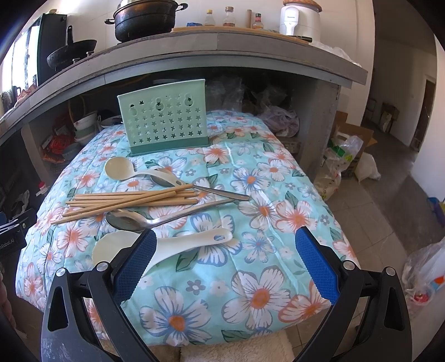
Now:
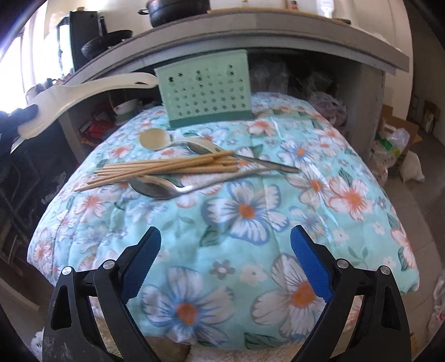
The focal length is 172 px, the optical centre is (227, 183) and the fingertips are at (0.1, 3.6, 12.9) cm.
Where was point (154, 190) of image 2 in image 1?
[128, 224]
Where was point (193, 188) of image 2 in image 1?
[161, 221]
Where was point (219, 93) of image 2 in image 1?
[177, 122]
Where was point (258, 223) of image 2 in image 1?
[218, 249]
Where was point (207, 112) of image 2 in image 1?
[166, 139]
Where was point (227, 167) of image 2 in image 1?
[188, 199]
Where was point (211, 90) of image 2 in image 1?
[170, 118]
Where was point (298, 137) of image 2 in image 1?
[250, 162]
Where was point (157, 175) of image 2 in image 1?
[127, 207]
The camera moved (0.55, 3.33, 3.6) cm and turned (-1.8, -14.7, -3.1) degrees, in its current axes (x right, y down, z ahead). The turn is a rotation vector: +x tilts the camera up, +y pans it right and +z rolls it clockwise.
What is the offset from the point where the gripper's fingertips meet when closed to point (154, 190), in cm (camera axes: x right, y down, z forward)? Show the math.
Match in image 1: (128, 224)
Lens distortion: too large to triangulate
Depth ≈ 19.0 cm
Right of the camera ≈ -8.7 cm
Down from the camera ≈ 0.9 cm
From the fingertips = (right, down, depth) - fingertips = (-8.7, 0.9, 19.0) - (0.1, 3.6, 12.9) = (-8.8, -2.7, 6.1) cm
Between the fingers? no
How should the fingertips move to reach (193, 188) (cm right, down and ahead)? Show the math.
Match in image 1: (161, 221)
Lens distortion: too large to triangulate
Depth ≈ 18.9 cm
Right of the camera = (x - centre x) × depth / focal length = (193 - 227) × 18.9 / 172 = -3.7 cm
Down from the camera = (y - centre y) × depth / focal length = (188 - 183) × 18.9 / 172 = 0.5 cm
From the fingertips = (right, down, depth) - fingertips = (-3.7, 0.5, 18.9) - (0.1, 3.6, 12.9) = (-3.8, -3.1, 6.0) cm
Between the fingers? no
